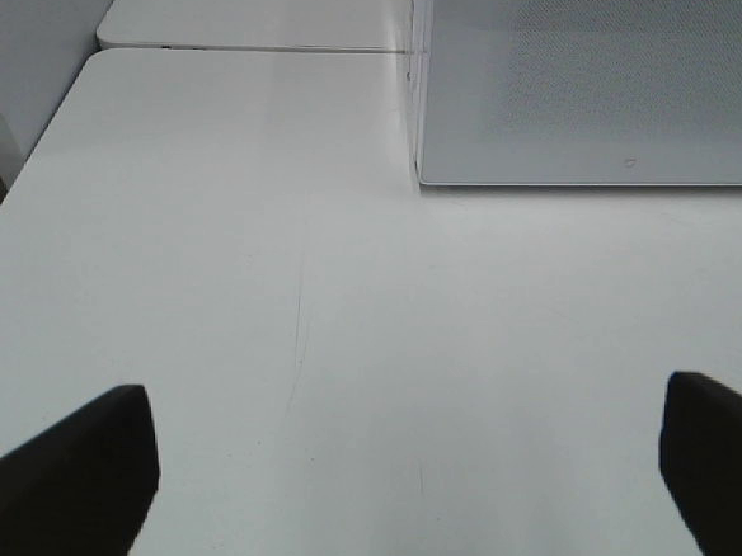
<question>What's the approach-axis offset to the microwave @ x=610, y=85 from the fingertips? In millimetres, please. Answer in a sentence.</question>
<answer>The gripper's remaining advance to be level with the microwave @ x=610, y=85 is 376 millimetres.</answer>
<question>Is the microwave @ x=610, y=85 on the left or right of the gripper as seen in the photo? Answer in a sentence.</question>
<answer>For alignment with the microwave @ x=610, y=85, the direction of travel is right.</answer>
